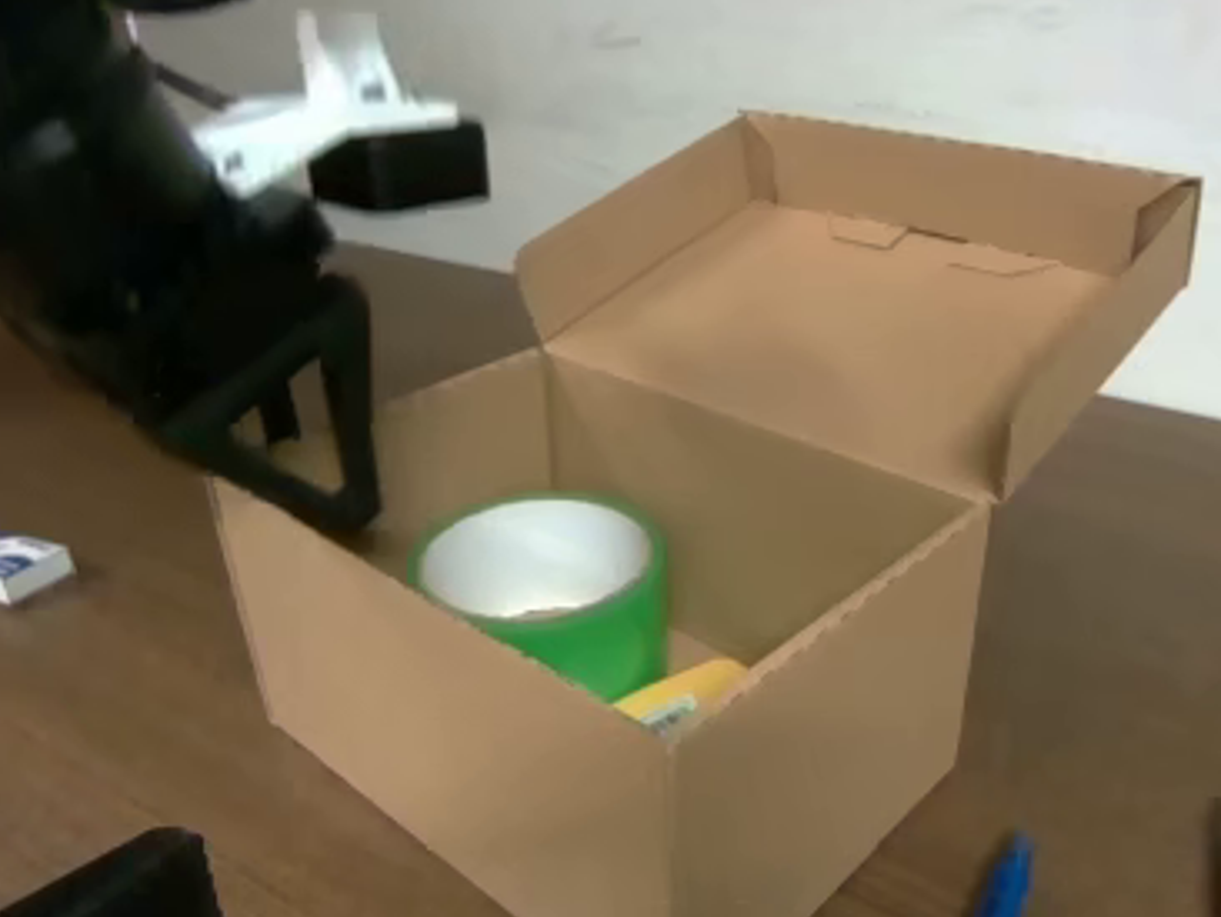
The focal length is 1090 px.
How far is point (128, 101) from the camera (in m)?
0.252
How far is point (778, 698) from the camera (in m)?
0.245
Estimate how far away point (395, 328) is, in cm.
71.5
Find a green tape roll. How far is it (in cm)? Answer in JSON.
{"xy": [542, 561], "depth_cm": 37.7}
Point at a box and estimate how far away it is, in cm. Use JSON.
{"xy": [849, 305], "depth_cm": 39.5}
